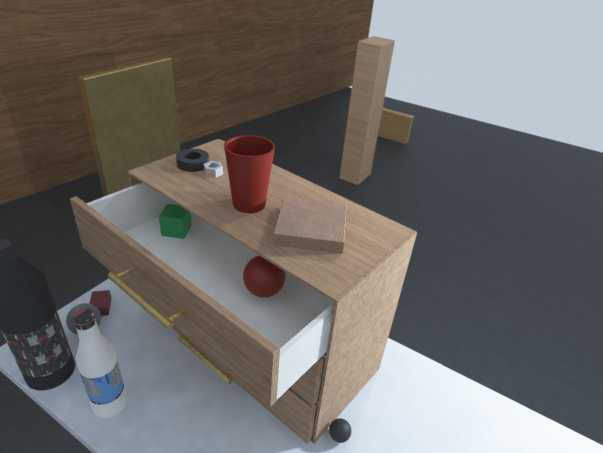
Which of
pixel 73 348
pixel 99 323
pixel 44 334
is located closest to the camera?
pixel 44 334

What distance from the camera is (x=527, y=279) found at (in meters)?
2.573

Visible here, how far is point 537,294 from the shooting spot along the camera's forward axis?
247.2cm

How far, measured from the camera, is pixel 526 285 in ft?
8.307

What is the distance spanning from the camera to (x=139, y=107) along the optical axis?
230.3cm

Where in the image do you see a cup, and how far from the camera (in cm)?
[248,171], 67.5 cm

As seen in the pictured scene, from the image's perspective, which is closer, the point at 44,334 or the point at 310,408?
the point at 310,408

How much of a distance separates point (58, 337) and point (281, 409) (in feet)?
1.392

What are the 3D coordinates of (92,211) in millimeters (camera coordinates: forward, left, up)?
(714, 341, 24)

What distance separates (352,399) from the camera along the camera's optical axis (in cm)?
85.0

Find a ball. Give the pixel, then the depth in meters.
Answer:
(339, 430), 0.760 meters

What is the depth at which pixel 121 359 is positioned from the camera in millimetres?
889

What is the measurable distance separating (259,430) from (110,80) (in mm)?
1895

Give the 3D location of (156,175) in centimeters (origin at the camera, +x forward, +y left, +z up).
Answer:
(81.1, 26.9, 9.4)

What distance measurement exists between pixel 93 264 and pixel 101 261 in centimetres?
183.3

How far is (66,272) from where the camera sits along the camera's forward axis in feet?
7.688

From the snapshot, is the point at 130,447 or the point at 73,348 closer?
the point at 130,447

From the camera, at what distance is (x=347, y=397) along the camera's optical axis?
81.7cm

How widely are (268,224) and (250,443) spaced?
1.278ft

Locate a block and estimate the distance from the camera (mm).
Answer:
(101, 301), 980 mm
